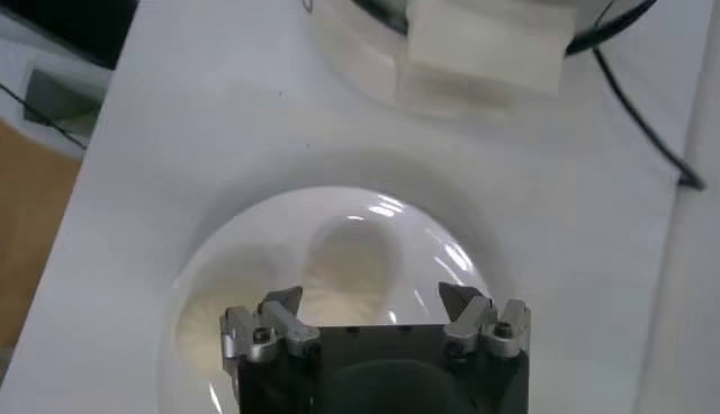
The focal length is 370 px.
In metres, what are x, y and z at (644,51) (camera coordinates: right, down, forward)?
(0.313, -0.181, 0.408)

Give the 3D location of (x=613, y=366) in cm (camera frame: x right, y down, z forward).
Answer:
(25.9, 15.7, 37.9)

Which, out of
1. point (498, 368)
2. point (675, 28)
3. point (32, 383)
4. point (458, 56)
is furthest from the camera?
point (675, 28)

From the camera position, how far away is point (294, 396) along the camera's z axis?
0.419 feet

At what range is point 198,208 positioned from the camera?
14.06 inches

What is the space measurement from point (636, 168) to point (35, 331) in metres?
0.62

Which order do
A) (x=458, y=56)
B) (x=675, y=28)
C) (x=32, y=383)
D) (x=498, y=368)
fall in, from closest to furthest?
1. (x=498, y=368)
2. (x=458, y=56)
3. (x=32, y=383)
4. (x=675, y=28)

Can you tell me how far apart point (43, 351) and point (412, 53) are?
40.8cm

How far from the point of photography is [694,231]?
394 millimetres

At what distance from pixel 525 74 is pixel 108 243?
37.5 cm

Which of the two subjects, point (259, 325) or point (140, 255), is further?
point (140, 255)

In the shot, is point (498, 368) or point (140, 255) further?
point (140, 255)

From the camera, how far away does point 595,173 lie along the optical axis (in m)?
0.39

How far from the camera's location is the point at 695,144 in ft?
1.32

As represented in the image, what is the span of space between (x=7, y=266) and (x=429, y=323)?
4.079ft

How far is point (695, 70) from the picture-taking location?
41.1 cm

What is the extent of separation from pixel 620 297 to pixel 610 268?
0.03m

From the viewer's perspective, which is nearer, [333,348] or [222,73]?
[333,348]

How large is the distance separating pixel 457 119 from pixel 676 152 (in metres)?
0.25

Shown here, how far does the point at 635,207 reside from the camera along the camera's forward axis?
39.3cm

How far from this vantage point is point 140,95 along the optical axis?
36.1 cm

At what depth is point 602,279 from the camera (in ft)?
1.26

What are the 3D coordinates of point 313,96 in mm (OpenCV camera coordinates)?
(-50, -118, 374)
